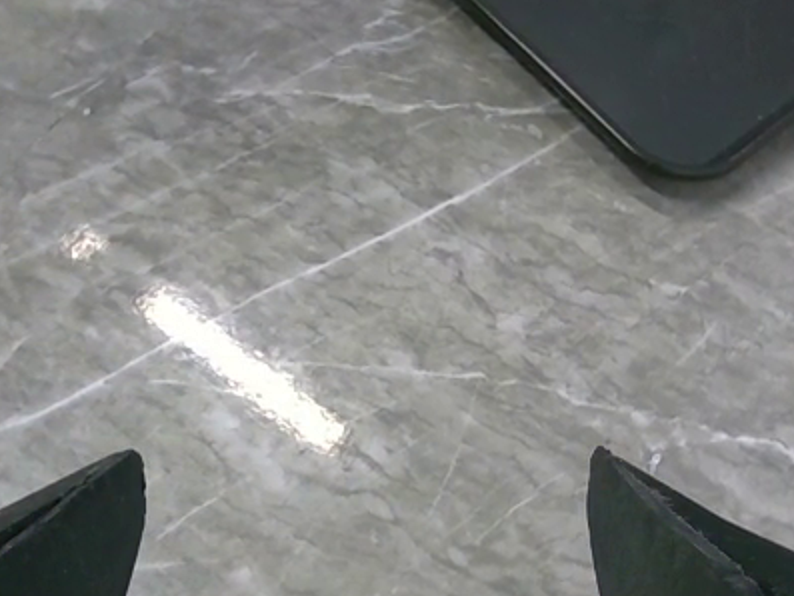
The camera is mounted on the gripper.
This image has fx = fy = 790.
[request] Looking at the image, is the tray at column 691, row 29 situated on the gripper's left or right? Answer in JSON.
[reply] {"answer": "right"}
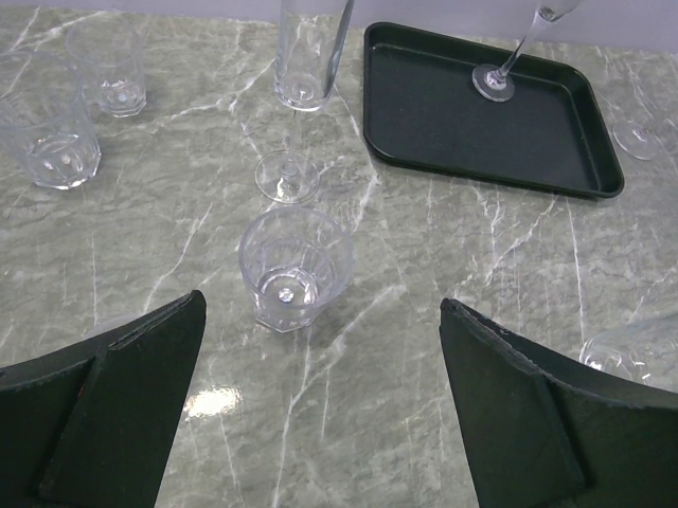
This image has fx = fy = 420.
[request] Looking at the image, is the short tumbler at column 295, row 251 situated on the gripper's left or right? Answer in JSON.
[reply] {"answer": "left"}
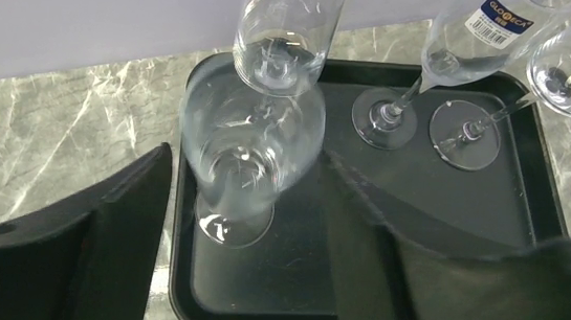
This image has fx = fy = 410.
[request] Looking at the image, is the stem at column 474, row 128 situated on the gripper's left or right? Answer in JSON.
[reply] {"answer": "right"}
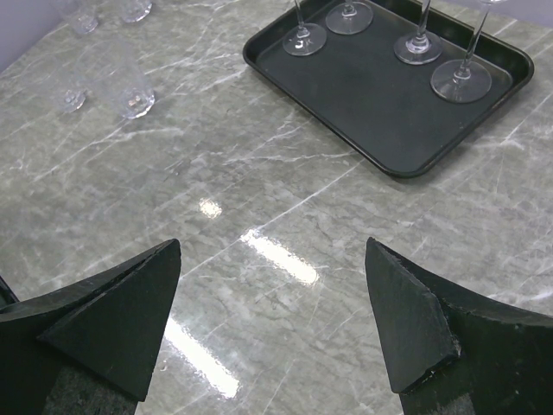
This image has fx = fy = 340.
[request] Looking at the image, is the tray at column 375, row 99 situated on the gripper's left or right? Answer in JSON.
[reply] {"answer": "right"}
